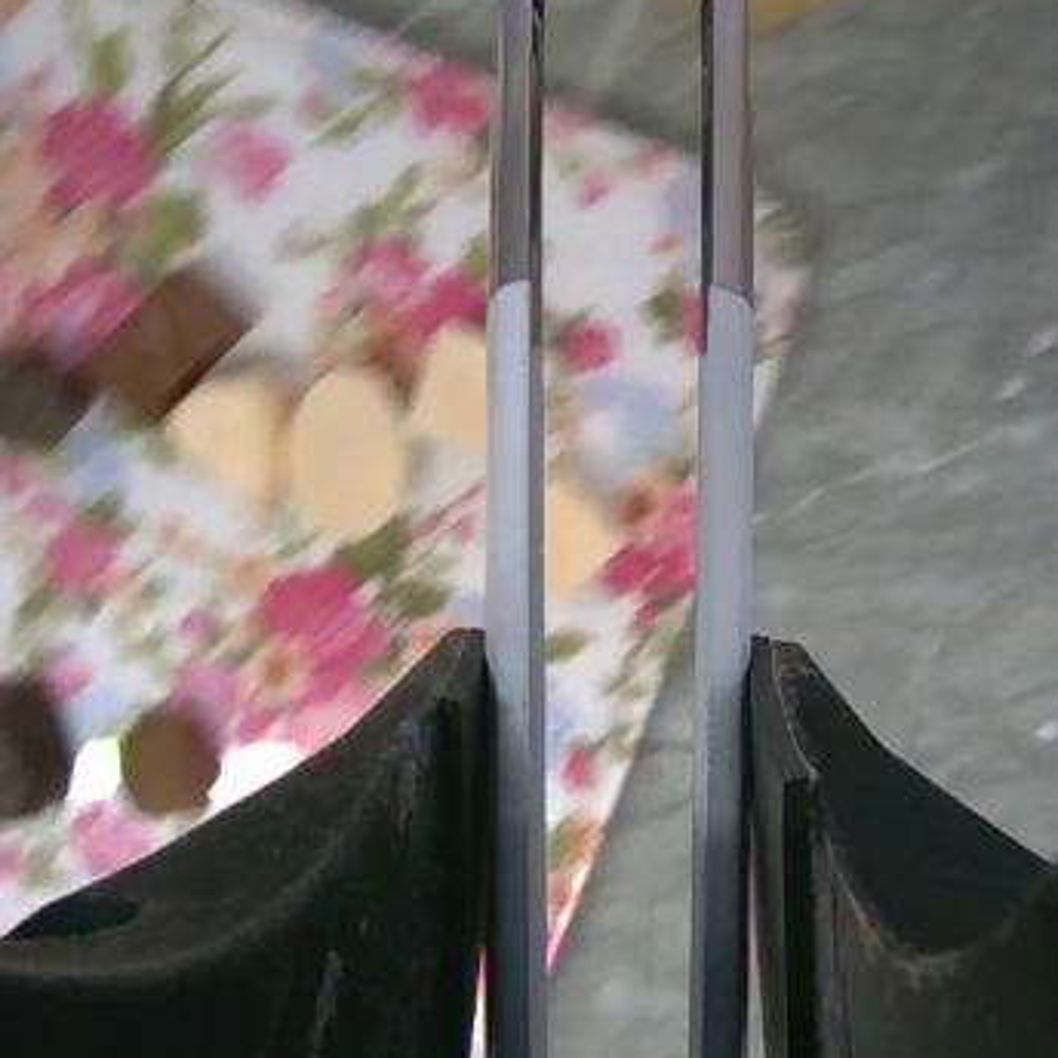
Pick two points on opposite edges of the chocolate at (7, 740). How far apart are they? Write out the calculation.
Real span ≈ 3.2 cm
Edge pixels: (7, 681), (7, 819)
Apparent span = 819 - 681 = 138 px
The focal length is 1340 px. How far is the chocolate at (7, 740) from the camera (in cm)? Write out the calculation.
Distance from the camera = focal length * real span / apparent span = 1340 * 3.2 / 138 = 31.1 cm
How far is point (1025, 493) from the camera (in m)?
0.350
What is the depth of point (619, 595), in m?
0.336
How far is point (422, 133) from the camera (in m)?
0.313
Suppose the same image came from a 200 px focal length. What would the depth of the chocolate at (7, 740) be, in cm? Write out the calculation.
Distance from the camera = focal length * real span / apparent span = 200 * 3.2 / 138 = 4.6 cm
